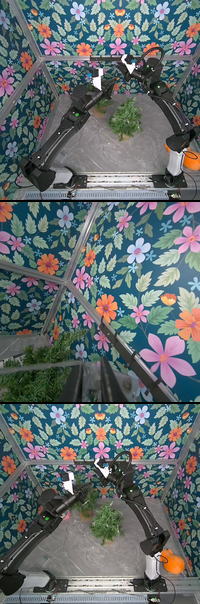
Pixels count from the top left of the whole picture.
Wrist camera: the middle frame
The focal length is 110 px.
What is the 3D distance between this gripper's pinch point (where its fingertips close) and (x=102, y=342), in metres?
0.420

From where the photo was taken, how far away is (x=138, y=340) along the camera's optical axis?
40.0 centimetres

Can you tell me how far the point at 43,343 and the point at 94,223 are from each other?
2.490 feet

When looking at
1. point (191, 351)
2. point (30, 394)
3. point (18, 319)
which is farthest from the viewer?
point (18, 319)

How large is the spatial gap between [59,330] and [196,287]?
688 mm

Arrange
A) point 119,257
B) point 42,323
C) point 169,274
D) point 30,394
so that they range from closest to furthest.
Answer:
point 30,394 < point 169,274 < point 119,257 < point 42,323

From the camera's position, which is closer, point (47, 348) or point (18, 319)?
point (47, 348)

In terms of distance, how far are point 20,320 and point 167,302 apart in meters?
0.788

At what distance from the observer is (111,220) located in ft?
1.714

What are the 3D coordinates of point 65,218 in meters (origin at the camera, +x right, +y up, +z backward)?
(-0.176, 0.394, -0.539)

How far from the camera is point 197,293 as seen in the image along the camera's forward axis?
1.015 feet

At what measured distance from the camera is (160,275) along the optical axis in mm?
368

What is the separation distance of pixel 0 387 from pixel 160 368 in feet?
1.398

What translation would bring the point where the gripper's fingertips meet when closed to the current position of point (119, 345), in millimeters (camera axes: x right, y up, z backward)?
(75, -93, -307)

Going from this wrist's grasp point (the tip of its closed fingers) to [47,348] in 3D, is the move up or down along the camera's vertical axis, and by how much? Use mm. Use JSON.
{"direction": "down", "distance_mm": 61}

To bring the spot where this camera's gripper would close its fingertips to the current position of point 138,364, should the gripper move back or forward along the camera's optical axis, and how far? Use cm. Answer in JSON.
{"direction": "forward", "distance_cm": 26.5}

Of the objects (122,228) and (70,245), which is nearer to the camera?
(122,228)

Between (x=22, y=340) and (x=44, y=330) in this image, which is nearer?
(x=22, y=340)

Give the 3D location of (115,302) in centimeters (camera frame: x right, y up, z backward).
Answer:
(6.2, -0.1, -46.7)

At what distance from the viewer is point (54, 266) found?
631 millimetres

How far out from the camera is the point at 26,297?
0.624m

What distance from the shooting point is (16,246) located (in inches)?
18.51

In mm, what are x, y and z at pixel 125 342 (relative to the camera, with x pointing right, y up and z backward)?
(93, -137, -429)

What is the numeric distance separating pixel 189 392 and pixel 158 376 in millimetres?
70

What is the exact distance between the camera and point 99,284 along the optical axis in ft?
1.742

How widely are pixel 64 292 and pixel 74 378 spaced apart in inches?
27.57

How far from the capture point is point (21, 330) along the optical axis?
0.719m
